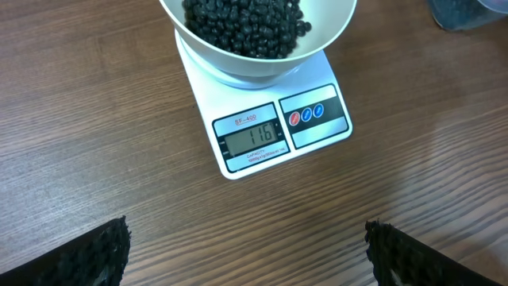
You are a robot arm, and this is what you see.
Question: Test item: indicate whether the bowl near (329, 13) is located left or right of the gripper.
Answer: right

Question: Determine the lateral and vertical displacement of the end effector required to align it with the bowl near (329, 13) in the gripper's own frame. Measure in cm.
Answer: right: 7.0; up: 7.6

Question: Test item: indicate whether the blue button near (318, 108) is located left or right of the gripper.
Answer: right

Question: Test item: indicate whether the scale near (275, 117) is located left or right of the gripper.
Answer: right

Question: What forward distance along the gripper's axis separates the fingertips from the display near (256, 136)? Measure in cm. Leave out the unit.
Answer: 16.8

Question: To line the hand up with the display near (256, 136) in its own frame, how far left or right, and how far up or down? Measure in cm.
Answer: right: 0.2; down: 3.6

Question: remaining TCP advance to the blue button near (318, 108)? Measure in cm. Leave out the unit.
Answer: 19.5

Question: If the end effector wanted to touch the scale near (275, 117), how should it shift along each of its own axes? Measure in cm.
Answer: right: 2.2; down: 2.2; forward: 18.1

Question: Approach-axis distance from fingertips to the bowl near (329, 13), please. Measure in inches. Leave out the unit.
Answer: 7.9

